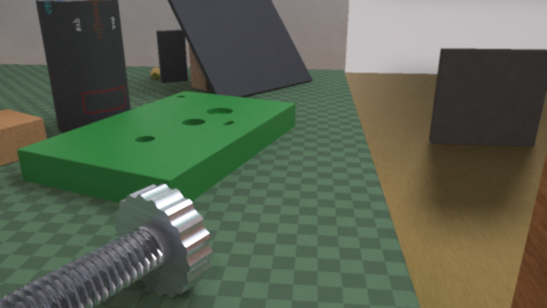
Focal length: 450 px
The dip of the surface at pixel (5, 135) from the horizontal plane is 90°.
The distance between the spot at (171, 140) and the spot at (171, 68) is 13 in.
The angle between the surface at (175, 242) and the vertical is 0°.
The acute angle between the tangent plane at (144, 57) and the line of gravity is 0°.
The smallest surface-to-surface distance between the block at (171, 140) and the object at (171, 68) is 6 in.
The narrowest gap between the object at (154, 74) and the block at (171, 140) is 7 in.
